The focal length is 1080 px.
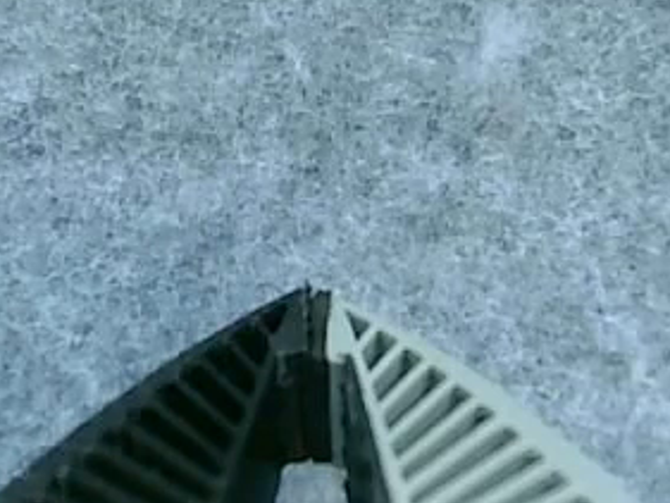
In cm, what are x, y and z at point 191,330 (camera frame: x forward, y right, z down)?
(13.0, -1.7, 0.9)

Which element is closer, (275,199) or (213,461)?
(213,461)

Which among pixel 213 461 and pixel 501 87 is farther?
pixel 501 87

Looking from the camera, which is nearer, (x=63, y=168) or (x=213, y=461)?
(x=213, y=461)

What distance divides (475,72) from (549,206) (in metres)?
0.018

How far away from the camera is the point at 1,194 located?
132 millimetres

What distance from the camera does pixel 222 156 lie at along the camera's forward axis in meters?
0.130

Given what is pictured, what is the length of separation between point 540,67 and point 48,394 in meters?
0.070

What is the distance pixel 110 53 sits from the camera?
130mm

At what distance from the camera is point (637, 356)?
127 mm

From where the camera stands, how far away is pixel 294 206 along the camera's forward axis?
0.129 m

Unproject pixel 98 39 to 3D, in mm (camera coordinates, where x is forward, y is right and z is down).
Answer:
(130, -29, -26)

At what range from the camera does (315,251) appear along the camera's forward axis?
0.129 m

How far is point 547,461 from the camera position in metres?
0.096

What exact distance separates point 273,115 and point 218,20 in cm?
1.3

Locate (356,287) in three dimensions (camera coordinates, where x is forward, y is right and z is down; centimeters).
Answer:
(12.9, 0.3, 0.4)

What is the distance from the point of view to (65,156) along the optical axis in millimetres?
131

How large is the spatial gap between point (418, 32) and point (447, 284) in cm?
3.0

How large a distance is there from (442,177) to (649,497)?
44 millimetres

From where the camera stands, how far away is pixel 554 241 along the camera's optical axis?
0.127 meters

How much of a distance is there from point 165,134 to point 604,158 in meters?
0.053
